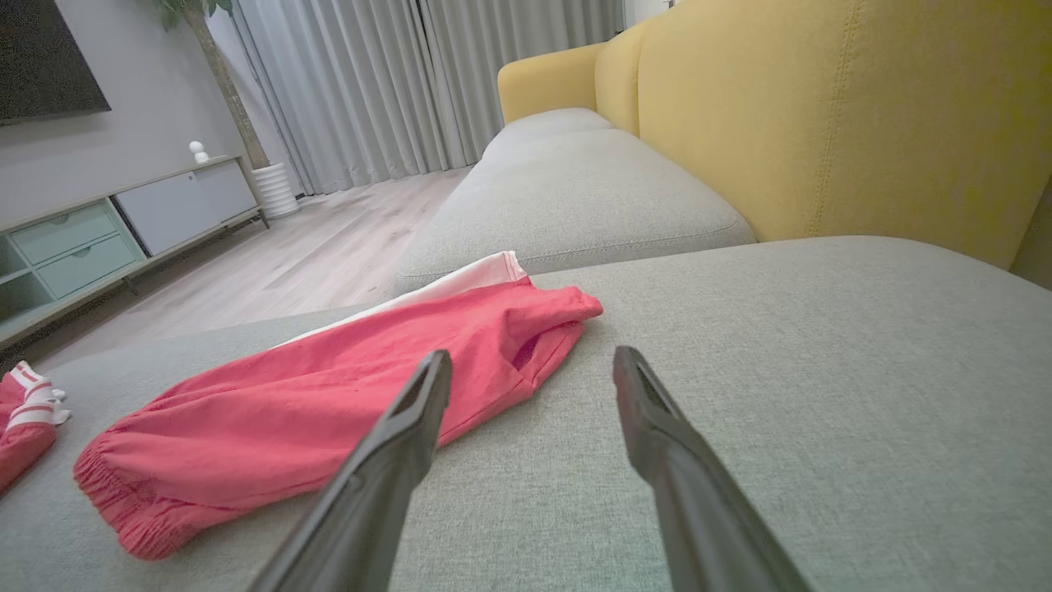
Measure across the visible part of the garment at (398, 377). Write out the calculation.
Real span ≈ 30.2 cm
Edges: (92, 501), (595, 299)
Span in the image = sqrt((595 - 92)^2 + (501 - 299)^2) = 542 px
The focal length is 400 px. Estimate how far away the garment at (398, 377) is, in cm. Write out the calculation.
Distance = focal length * real span / span in the image = 400 * 30.2 / 542 = 22.3 cm
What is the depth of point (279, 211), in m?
2.98
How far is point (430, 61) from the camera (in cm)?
315.9
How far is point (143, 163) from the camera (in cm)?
224.6
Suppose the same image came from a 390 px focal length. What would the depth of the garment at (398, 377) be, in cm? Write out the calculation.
Distance = focal length * real span / span in the image = 390 * 30.2 / 542 = 21.7 cm
